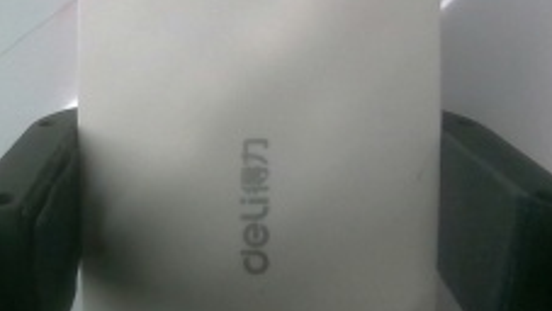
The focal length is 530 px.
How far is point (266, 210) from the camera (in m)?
0.090
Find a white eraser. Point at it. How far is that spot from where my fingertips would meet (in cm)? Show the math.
Where the fingertips would meet: at (244, 144), depth ≈ 11.4 cm
White eraser: at (256, 120), depth ≈ 9.1 cm
Forward = object depth − fingertip depth = 9.1 − 11.4 = -2.3 cm
Right of the fingertips ≈ 0.0 cm
Down from the fingertips ≈ -0.6 cm
Total distance = √(forward² + right² + down²) = √((-2.3)² + 0.0² + (-0.6)²) = 2.4 cm
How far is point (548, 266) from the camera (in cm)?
7.1
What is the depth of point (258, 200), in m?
0.090
